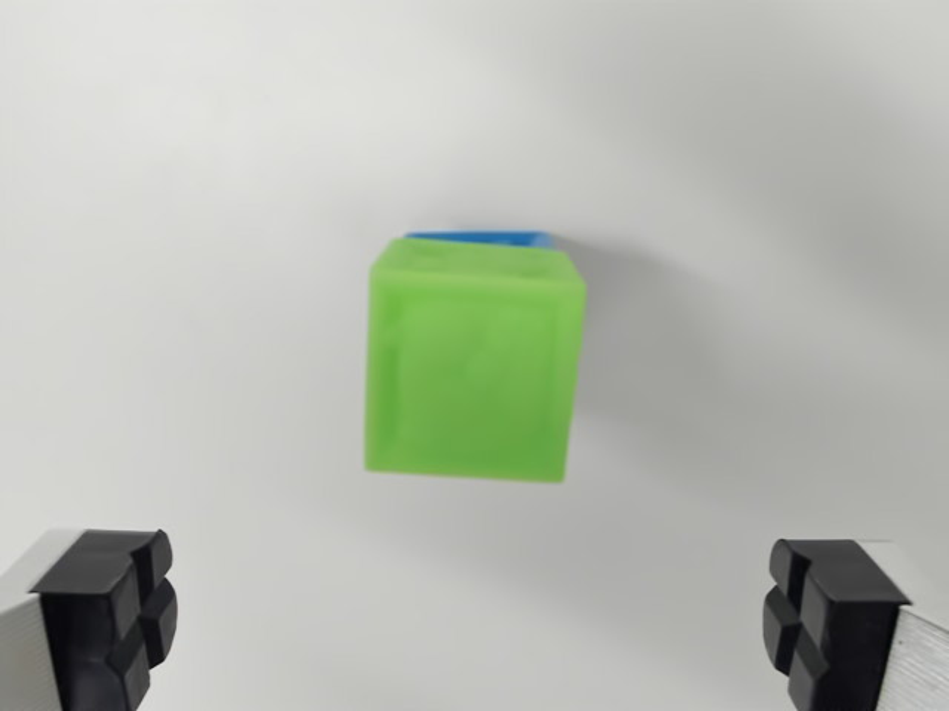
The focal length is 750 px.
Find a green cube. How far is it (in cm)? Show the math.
Location: (476, 325)
Endpoints: (369, 352), (576, 366)
Size in the image = sqrt((576 - 369)^2 + (366 - 352)^2) = 207 px
Physical size ≈ 5.3 cm
Distance from the camera = focal length * physical size / size in the image = 750 * 5.3 / 207 = 19.2 cm
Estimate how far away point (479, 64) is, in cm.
26.9
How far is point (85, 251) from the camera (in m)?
0.288
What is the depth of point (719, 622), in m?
0.329
